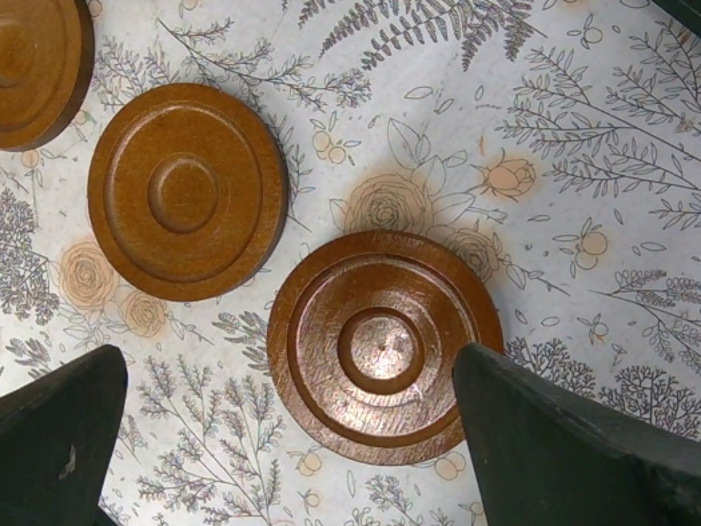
Tell me the distance between the camera and the spot at pixel [50, 54]. Give it in millimeters. 303 mm
What's the distance to the spot at pixel [206, 260] from the camera position, in millimeters? 286 mm
Please tell me the depth of the spot at pixel [662, 269] as seen from the camera. Give it in millimeters. 249 mm
What's the camera's distance to the spot at pixel [154, 378], in millimeters? 308 mm
Checking: how far is the spot at pixel [206, 260] from the spot at pixel [40, 298], in millimeters? 117 mm
